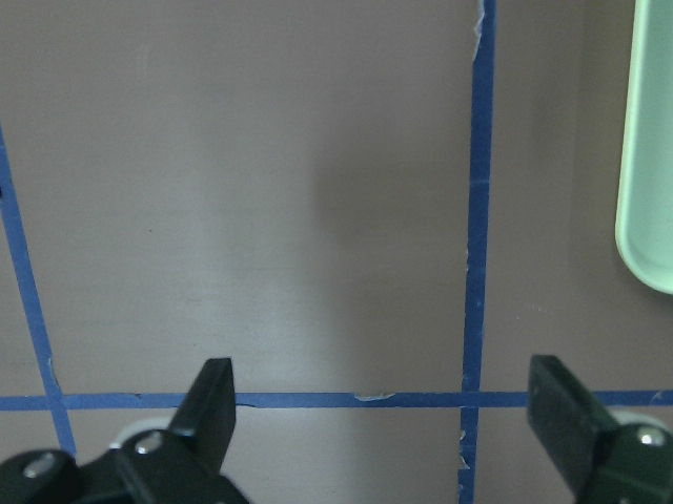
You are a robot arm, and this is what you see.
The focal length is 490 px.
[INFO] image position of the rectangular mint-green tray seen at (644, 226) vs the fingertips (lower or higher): higher
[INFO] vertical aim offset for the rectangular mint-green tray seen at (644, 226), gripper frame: up: 34 millimeters
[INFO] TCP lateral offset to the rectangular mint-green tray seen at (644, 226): right: 129 millimeters
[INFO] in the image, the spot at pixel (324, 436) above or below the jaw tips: below
